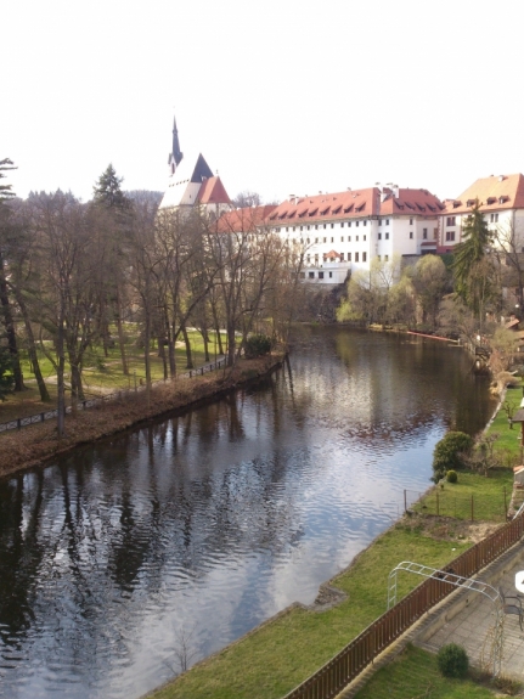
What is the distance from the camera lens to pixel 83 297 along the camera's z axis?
33409 mm

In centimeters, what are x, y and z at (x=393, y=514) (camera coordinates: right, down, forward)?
(431, 543, 2127)

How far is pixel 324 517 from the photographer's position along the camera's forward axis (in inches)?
836

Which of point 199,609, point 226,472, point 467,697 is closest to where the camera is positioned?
point 467,697

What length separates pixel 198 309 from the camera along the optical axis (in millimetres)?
47334

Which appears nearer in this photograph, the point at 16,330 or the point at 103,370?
the point at 16,330

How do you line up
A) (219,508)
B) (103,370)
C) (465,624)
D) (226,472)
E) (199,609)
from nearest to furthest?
(465,624) < (199,609) < (219,508) < (226,472) < (103,370)

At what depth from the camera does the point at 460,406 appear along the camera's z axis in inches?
1416

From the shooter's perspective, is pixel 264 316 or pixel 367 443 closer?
pixel 367 443

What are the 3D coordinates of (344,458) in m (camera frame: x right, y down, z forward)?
(3.49, 4.62, 27.34)

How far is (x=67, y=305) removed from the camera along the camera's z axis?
99.9ft

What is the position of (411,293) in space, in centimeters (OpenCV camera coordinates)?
(1634, -611, 7085)

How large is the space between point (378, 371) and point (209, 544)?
1173 inches

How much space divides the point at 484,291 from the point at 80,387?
117 ft

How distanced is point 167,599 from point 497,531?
27.0 feet

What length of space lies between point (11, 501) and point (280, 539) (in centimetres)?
1027

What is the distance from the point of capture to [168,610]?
15785 millimetres

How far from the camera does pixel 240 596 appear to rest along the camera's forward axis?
53.8 ft

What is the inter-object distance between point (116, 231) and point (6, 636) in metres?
26.0

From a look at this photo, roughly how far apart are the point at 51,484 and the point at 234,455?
302 inches

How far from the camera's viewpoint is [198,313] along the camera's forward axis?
47.7 meters

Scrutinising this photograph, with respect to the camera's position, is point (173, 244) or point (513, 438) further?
point (173, 244)

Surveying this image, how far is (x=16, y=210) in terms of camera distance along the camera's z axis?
3615 cm
